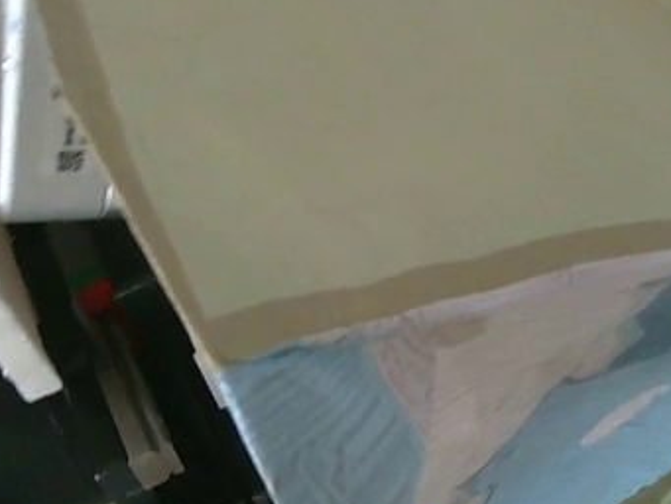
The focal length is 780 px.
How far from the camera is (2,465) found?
133 millimetres

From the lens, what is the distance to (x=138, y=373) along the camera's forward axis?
0.429 ft

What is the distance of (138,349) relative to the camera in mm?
137

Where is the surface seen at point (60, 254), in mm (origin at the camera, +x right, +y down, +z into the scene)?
(-48, 1, 139)

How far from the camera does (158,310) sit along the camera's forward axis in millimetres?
140

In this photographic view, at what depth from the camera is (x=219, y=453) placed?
0.135 meters

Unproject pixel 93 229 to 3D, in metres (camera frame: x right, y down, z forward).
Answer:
(-0.042, -0.004, 0.138)

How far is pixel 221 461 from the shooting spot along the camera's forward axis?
134mm

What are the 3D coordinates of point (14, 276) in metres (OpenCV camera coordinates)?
(-0.048, 0.004, 0.117)

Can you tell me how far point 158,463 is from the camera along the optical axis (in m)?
0.121

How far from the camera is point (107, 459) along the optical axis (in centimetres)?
12.0

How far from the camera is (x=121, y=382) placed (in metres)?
0.128
